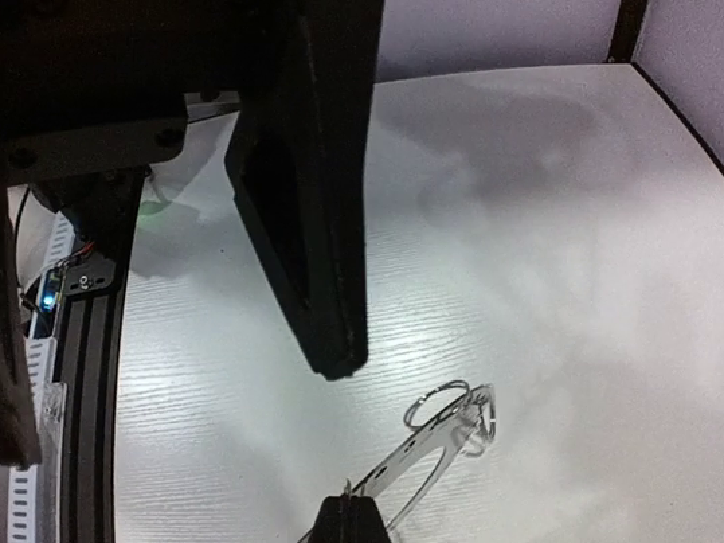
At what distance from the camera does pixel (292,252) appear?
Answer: 4.1 in.
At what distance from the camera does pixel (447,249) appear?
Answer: 16.4 in.
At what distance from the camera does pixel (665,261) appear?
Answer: 15.3 in.
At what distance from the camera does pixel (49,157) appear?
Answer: 3.6 in.
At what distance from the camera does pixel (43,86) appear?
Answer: 2.9 in.
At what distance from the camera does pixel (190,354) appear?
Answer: 15.0 in.
